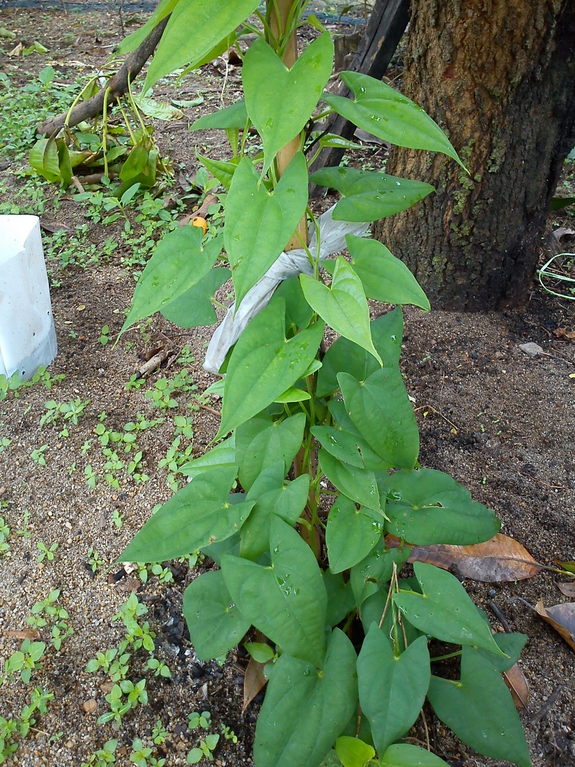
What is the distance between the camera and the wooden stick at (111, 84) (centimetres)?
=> 166.5 centimetres.
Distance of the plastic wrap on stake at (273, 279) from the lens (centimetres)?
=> 87.4 centimetres.
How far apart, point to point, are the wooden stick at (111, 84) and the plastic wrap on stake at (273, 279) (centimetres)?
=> 96.0 centimetres.
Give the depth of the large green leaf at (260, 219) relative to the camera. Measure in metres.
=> 0.722 metres.
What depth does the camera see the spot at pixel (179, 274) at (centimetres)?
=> 78.9 centimetres.
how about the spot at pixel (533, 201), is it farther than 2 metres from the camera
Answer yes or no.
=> No.
